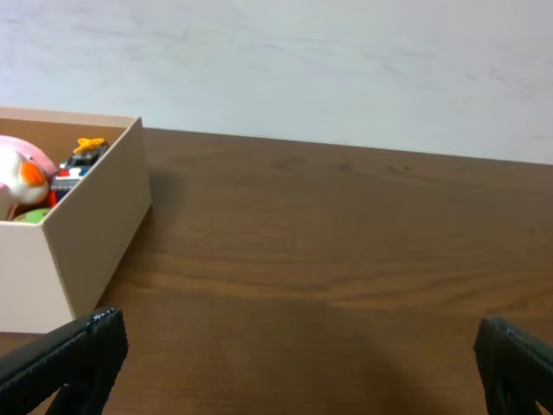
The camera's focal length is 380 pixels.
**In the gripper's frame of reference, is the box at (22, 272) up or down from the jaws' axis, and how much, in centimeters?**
down 6.8 cm

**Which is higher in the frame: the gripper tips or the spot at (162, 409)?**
the gripper tips

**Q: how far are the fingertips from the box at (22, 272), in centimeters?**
23.0 cm

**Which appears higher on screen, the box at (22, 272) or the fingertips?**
the box at (22, 272)

